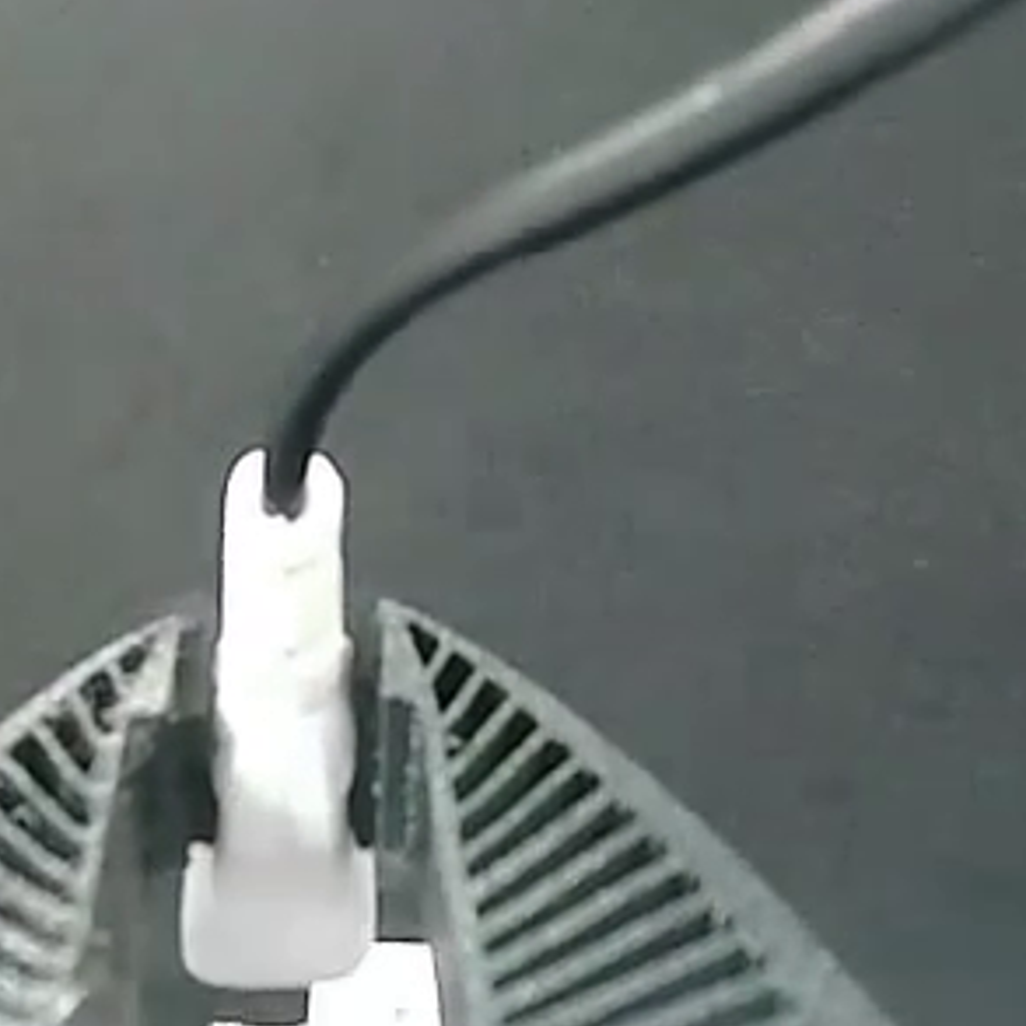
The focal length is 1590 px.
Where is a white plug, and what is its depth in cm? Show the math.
Pixel: (281, 898)
Endpoints: (276, 516), (276, 985)
Size in the image = 985 - 516 = 469 px
Actual size ≈ 4.0 cm
Distance from the camera = focal length × actual size / size in the image = 1590 × 4.0 / 469 = 13.6 cm
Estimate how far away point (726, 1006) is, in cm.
8.8
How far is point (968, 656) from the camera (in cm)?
24.0
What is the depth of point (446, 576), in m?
0.265
